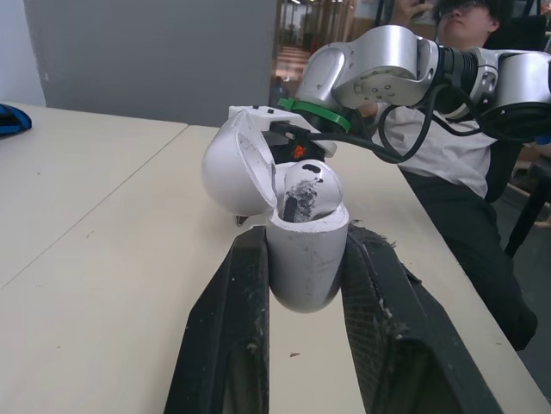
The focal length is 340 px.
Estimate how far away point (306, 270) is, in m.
0.079
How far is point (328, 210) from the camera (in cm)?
7.9
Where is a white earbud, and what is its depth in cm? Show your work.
Pixel: (312, 185)
Opposite edges: (311, 159), (311, 220)
Size in the image = 220 - 159 = 61 px
True size: about 1.5 cm
Distance from the camera = focal length * true size / size in the image = 340 * 1.5 / 61 = 8.4 cm
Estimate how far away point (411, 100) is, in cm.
31.2
